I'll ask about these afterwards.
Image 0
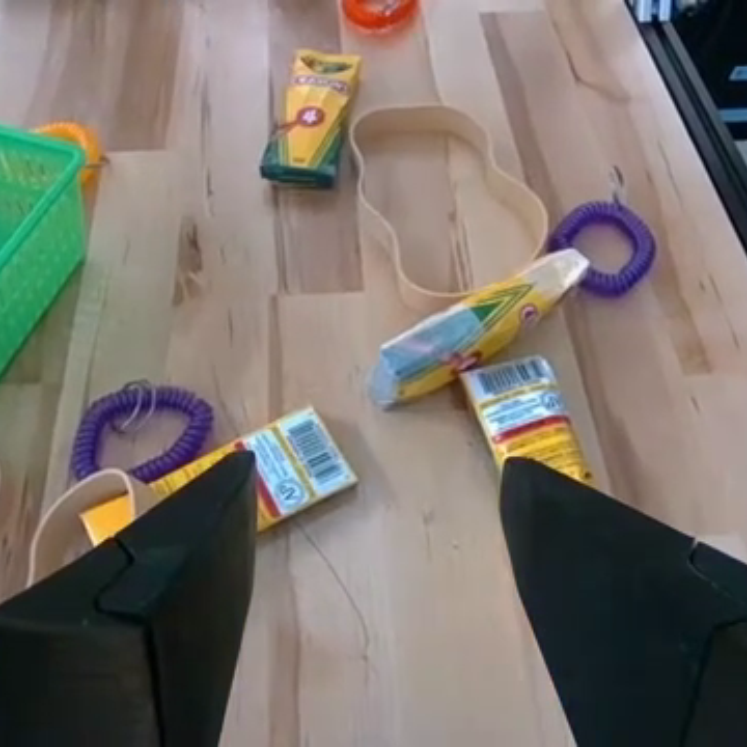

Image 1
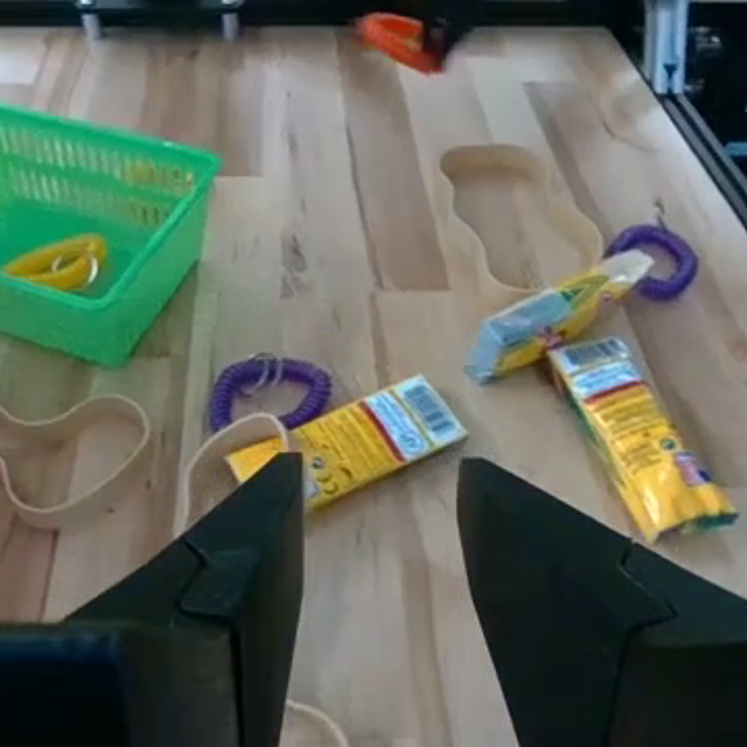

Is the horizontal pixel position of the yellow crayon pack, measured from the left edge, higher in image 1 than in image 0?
Yes.
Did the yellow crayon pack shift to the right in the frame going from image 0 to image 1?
Yes.
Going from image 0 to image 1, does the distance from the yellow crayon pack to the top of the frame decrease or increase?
Increase.
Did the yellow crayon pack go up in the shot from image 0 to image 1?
No.
